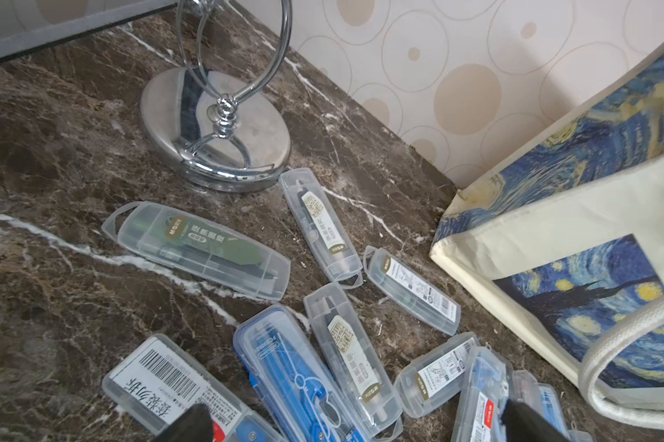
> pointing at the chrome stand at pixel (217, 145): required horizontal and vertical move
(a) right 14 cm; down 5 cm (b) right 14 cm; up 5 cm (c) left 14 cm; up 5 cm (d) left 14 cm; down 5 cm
(c)
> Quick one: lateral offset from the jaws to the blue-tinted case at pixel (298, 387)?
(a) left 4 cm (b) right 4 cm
(a)
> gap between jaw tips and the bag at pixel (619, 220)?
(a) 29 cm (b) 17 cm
(a)
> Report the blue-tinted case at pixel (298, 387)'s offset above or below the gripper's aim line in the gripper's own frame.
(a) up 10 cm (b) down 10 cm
(b)
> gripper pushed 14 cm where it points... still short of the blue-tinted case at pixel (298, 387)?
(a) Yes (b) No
(b)
